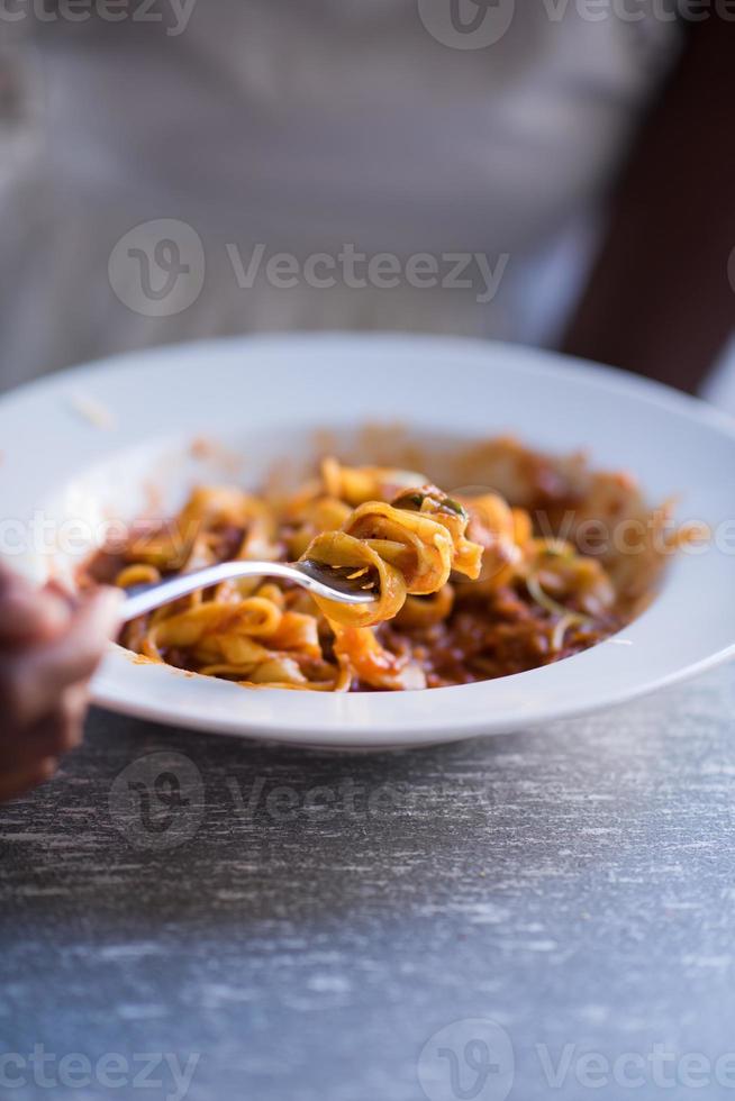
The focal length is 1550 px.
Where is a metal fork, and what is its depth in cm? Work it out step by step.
Pixel: (235, 570)
Endpoints: (129, 592), (363, 576)
Size in pixels = √((363 − 129)² + (592 − 576)²) = 235 px
True size ≈ 6.6 cm
Depth = focal length × true size / size in pixels = 1550 × 6.6 / 235 = 43.5 cm
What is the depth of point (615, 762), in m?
0.462
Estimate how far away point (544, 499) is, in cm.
55.5
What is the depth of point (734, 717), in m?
0.481
